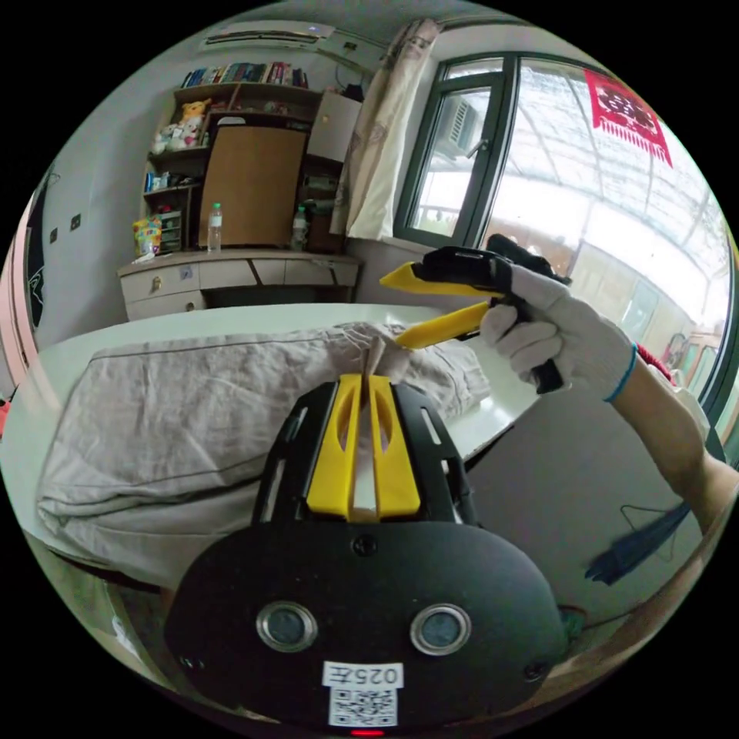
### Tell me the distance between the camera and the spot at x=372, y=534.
Roughly 47 millimetres.

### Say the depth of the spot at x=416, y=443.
Roughly 80 millimetres.

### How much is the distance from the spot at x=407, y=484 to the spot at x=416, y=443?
Roughly 18 millimetres.

